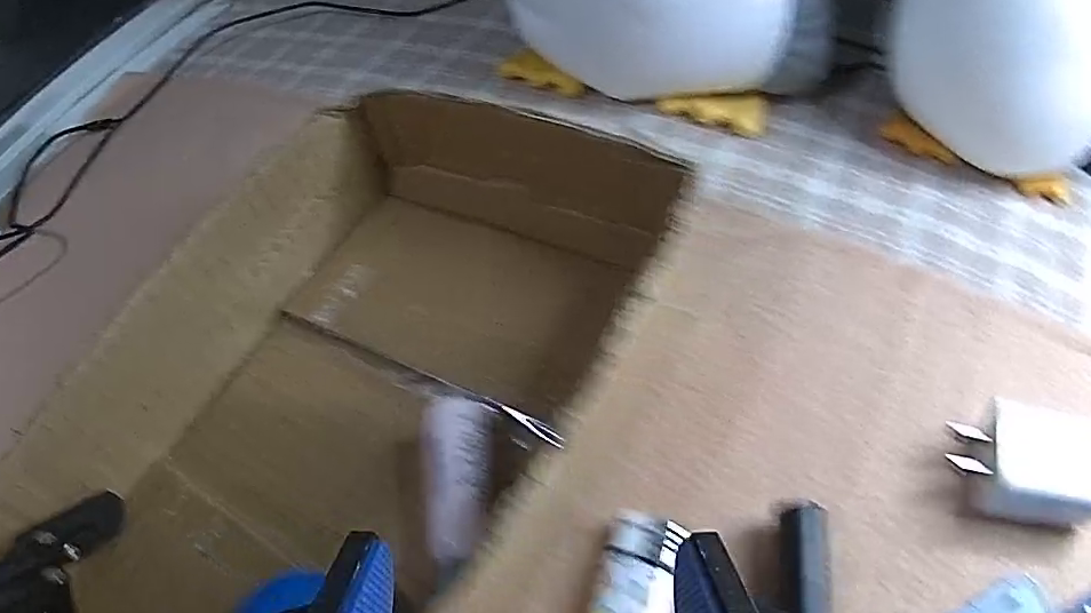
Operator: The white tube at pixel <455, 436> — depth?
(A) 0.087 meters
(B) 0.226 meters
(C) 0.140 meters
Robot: (B)
